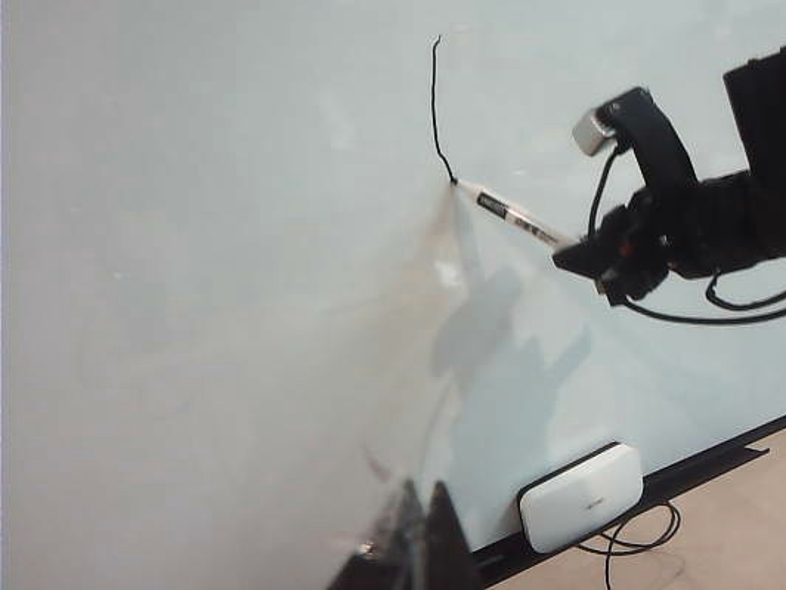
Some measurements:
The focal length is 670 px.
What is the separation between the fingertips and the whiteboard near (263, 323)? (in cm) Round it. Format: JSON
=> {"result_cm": 43}
